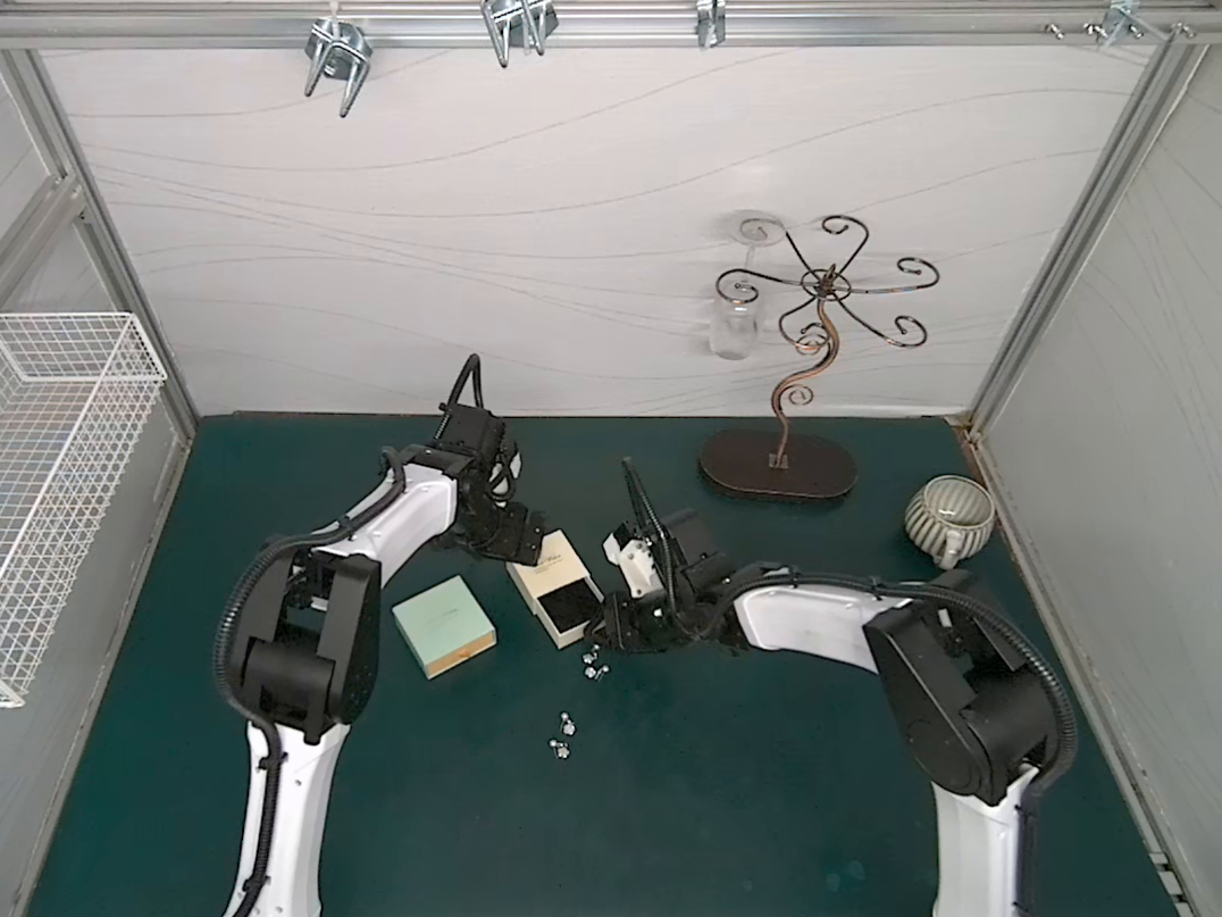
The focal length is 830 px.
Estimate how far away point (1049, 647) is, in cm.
101.6
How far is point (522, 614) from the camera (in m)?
1.030
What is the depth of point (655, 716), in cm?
91.8
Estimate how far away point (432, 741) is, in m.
0.930
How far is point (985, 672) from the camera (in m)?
0.569
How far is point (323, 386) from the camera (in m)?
1.227
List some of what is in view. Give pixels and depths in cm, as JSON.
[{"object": "white wire basket", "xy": [24, 438], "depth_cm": 77.2}, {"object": "black metal jewelry stand", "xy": [777, 464], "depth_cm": 116.9}, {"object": "mint green jewelry box", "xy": [446, 624], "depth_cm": 97.7}, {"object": "clear glass on stand", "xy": [735, 309], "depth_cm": 105.4}, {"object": "grey ribbed ceramic ornament", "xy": [951, 515], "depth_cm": 111.1}]
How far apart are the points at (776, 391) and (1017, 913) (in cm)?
64.0
